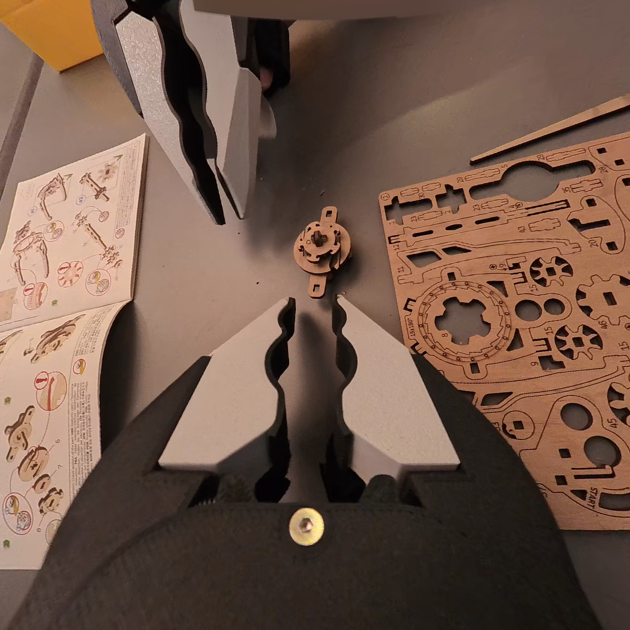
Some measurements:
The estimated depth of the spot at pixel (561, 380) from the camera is 0.117 metres.
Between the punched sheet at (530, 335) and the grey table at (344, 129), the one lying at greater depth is the grey table.
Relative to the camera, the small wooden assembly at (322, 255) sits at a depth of 0.148 metres.
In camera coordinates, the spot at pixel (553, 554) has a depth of 0.048 metres.
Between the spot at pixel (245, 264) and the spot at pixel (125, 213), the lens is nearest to the spot at pixel (245, 264).
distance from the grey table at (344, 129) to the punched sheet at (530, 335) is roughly 0.166 metres
